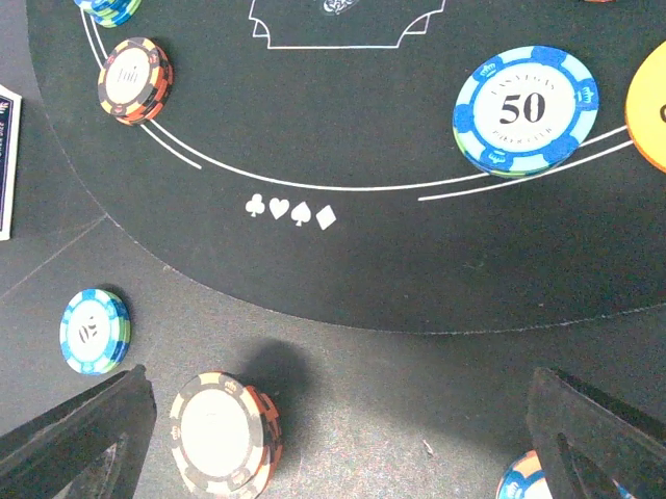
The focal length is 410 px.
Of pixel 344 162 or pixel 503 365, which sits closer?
pixel 503 365

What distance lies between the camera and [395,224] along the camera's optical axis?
5.70 inches

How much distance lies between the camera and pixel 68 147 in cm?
22.0

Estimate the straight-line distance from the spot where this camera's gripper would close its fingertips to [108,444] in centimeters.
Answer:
4.9

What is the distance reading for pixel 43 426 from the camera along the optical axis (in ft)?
0.215

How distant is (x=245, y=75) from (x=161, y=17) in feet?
0.222

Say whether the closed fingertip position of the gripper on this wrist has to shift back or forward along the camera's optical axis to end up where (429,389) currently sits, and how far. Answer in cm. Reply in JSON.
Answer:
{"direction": "forward", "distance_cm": 4.0}

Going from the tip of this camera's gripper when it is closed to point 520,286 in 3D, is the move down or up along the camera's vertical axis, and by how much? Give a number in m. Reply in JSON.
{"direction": "up", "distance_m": 0.022}

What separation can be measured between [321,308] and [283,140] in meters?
0.070

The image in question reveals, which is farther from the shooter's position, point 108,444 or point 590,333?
point 590,333

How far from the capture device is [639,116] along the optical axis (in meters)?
0.117

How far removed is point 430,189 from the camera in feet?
0.464

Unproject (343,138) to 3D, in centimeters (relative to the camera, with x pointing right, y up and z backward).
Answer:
(0.6, 4.3, -15.7)

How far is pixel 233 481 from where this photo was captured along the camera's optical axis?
0.436 ft

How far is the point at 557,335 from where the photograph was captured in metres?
0.123

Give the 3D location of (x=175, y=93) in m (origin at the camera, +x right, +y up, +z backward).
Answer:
(-0.073, 0.076, -0.194)

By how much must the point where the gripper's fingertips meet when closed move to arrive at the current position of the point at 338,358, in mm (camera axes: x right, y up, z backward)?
(1, -6, -53)

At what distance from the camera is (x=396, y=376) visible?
0.460ft

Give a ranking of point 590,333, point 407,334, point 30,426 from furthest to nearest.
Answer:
1. point 407,334
2. point 590,333
3. point 30,426

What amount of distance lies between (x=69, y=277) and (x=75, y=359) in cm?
4.5

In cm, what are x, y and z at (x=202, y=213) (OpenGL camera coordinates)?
(-5.5, 1.6, -17.9)

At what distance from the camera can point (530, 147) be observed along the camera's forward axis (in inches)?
4.76

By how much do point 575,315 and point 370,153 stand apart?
0.283 feet

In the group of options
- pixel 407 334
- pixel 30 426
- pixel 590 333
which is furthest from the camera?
pixel 407 334

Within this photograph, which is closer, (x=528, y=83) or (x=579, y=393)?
(x=579, y=393)

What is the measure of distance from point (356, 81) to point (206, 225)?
0.086 metres

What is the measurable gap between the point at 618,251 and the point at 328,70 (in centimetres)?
12.1
